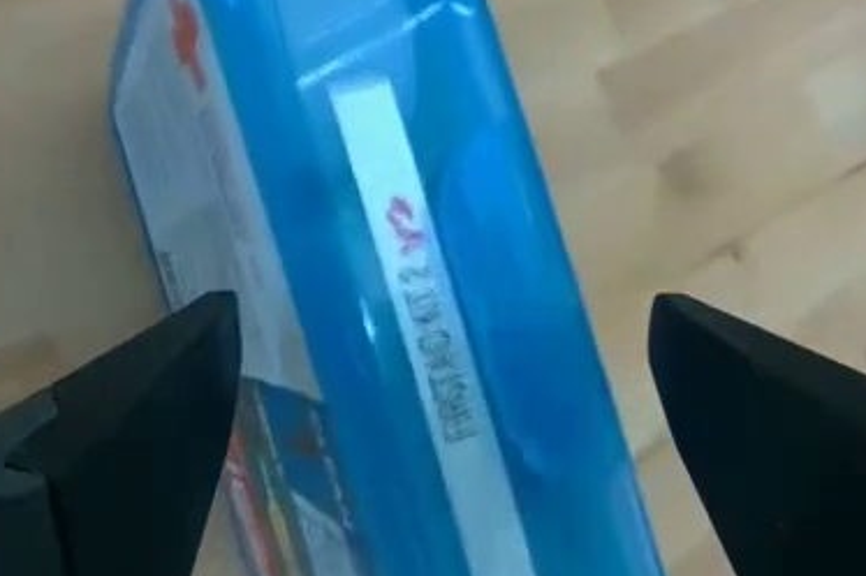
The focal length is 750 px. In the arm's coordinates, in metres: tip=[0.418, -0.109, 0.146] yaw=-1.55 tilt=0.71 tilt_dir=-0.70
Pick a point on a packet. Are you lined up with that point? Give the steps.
Packet: pixel (399, 211)
Spot straight below the gripper: (450, 325)
Error right in the picture ≈ -0.014 m
Error up in the picture ≈ 0.015 m
Picture right, in the arm's axes = (cos(yaw), sin(yaw)) = (cos(-1.55), sin(-1.55)) = (0.021, -1.000)
Picture up, in the arm's axes = (-sin(yaw), cos(yaw)) = (1.000, 0.021)
Move = error right × picture right + error up × picture up = -0.014 × (0.021, -1.000) + 0.015 × (1.000, 0.021) = (0.015, 0.014) m
Goal = tip + move = (0.418, -0.109) + (0.015, 0.014) = (0.433, -0.095) m
Distance to move = √(0.015² + 0.014²) = 0.021 m
Lined up (within 0.02 m)? 0.021 ≥ 0.02, so no
